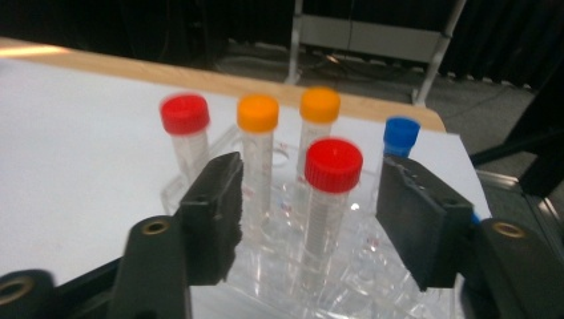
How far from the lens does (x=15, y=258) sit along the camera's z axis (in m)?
0.200

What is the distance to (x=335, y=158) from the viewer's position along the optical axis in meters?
0.102

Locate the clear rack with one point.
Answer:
[266,279]

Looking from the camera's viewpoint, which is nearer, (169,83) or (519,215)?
(169,83)

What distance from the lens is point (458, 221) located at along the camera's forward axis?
0.065 meters

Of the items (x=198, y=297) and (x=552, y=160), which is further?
(x=552, y=160)

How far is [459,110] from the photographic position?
164.5cm

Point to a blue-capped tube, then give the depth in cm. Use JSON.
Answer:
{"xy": [401, 137], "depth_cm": 14.0}

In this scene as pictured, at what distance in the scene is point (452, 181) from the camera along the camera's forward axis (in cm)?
28.3

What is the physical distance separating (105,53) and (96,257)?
5.171 feet

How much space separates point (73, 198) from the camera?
0.242 meters

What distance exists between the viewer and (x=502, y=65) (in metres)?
1.835

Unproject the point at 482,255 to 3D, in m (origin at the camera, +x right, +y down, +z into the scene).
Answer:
(0.041, 0.020, 0.058)

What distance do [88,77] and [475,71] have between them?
222.5 centimetres

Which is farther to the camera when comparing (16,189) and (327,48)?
(327,48)

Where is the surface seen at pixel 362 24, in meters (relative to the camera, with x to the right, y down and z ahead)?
(0.420, -0.698, 1.495)

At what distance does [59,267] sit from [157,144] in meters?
0.140

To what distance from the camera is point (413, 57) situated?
60.39 inches

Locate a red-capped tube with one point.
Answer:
(329,200)

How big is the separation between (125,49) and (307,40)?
965mm
